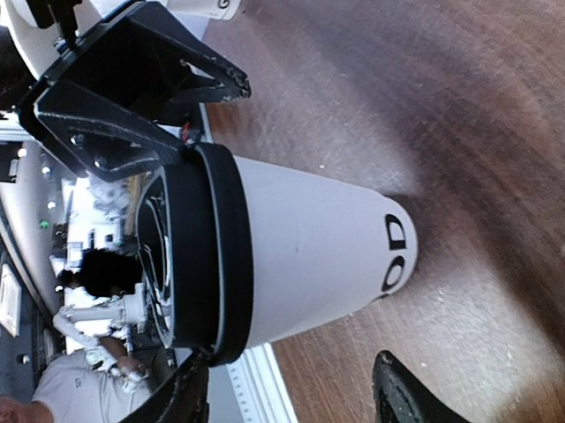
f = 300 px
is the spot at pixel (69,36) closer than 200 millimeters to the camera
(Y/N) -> Y
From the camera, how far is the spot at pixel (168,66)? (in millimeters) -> 148 millimeters
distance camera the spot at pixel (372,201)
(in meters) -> 0.132 meters
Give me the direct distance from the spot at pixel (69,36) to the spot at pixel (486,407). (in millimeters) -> 289 millimeters
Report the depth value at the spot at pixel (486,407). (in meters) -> 0.102 meters
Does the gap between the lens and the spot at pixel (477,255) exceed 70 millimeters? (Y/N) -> Y
